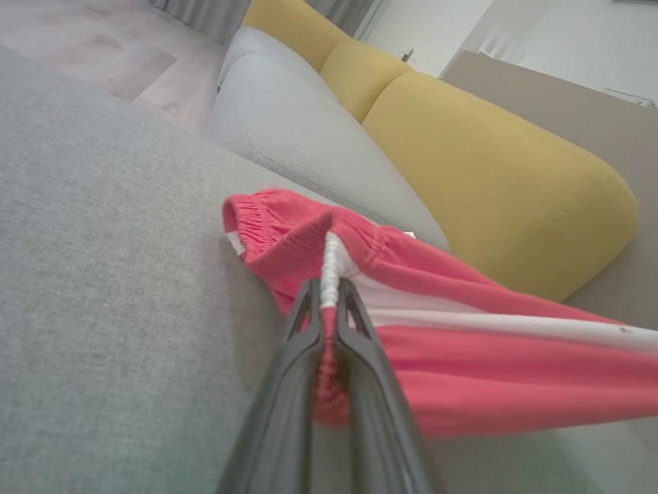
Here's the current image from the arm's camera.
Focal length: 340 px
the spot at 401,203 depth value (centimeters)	74.5
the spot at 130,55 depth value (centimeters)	156.3
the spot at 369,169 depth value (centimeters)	76.7
